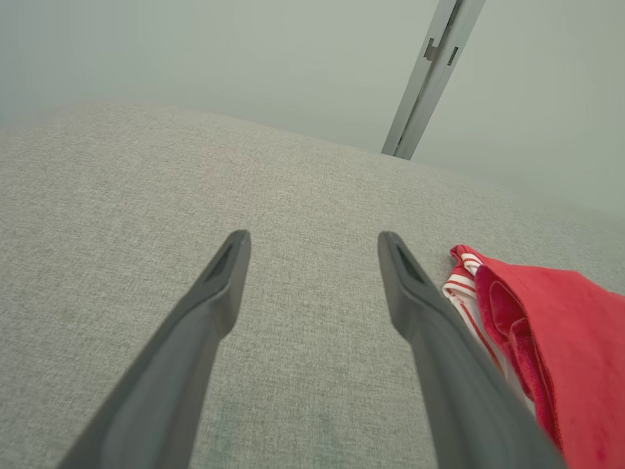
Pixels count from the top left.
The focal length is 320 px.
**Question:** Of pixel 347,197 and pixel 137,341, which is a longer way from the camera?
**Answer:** Pixel 347,197.

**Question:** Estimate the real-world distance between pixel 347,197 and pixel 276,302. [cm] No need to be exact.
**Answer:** 15 cm.

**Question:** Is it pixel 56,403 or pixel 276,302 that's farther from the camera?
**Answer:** Pixel 276,302.

